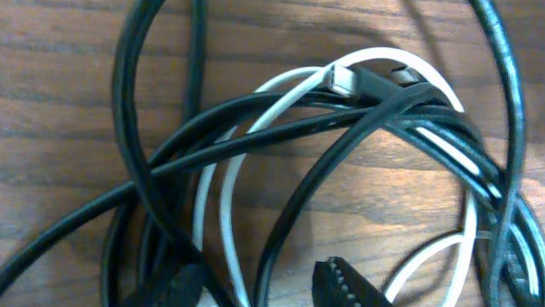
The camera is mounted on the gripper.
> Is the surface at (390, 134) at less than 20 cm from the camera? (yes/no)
Yes
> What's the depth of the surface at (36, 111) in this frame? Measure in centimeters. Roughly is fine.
8 cm
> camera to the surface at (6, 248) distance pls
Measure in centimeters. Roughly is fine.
8 cm
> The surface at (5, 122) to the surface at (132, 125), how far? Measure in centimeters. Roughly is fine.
3 cm
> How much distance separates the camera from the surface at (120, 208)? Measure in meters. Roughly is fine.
0.09 m
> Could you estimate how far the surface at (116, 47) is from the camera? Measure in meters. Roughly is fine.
0.09 m
